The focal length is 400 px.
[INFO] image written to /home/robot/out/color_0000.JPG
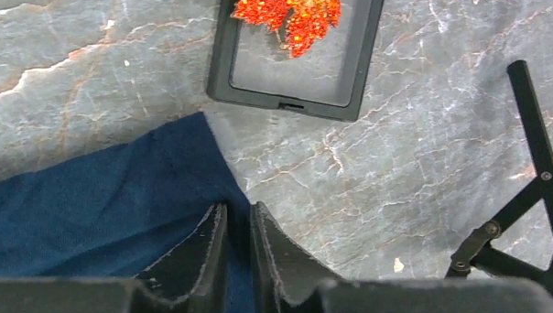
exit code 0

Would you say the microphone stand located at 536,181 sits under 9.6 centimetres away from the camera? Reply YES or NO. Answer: NO
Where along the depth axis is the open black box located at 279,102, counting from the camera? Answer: It's roughly 16.5 centimetres from the lens.
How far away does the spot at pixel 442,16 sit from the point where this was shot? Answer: 20.3 centimetres, roughly.
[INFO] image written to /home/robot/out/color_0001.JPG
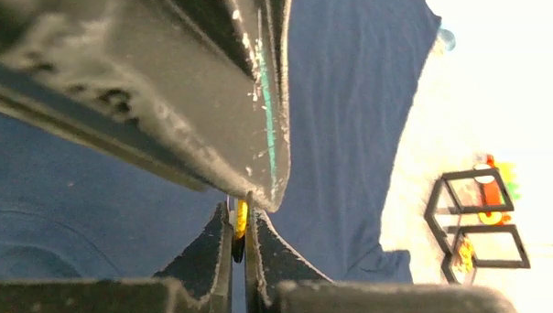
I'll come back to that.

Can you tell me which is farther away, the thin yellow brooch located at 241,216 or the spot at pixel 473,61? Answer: The spot at pixel 473,61, it's more distant.
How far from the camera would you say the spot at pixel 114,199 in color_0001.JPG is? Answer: Depth: 21.7 centimetres.
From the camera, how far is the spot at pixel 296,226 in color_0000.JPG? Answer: I'd say 19.3 centimetres.
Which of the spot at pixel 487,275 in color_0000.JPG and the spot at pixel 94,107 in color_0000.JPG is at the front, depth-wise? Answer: The spot at pixel 94,107 in color_0000.JPG is closest.
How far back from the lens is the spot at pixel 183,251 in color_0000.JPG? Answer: It's about 9.4 centimetres away.
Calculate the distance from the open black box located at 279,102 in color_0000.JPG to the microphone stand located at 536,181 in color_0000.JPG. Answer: The distance is about 14.4 centimetres.
